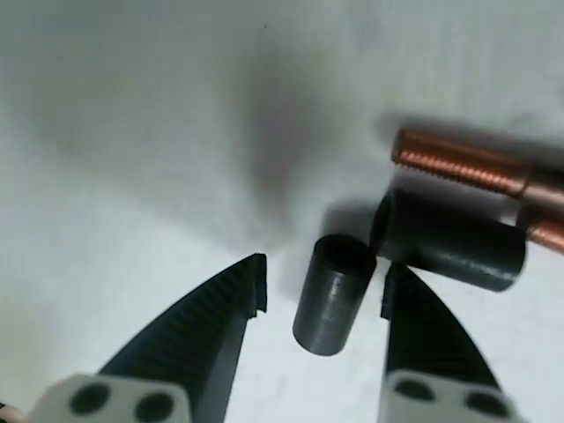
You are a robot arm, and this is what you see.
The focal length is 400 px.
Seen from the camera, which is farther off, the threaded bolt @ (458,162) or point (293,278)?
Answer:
Looks like point (293,278).
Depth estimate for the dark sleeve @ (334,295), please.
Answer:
Close to 10.8 cm.
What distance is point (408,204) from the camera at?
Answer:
Close to 9.8 cm.
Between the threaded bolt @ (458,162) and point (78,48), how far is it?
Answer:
It's about 9.9 cm.
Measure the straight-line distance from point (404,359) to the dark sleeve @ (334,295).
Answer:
Roughly 2.7 cm.
